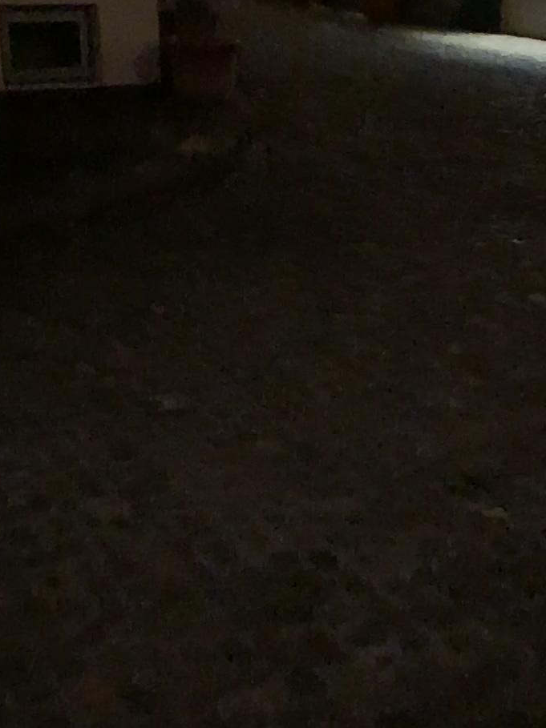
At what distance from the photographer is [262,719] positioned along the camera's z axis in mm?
2312

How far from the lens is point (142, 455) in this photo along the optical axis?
344 centimetres

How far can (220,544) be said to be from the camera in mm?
2956

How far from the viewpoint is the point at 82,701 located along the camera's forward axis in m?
2.37

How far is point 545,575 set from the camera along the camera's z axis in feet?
9.19

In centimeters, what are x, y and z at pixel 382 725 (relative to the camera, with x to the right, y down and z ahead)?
(20, 65, 229)

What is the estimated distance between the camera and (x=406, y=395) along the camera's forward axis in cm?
387

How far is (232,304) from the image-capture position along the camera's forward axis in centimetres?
481

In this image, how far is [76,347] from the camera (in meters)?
4.32

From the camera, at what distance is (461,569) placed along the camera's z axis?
9.29ft
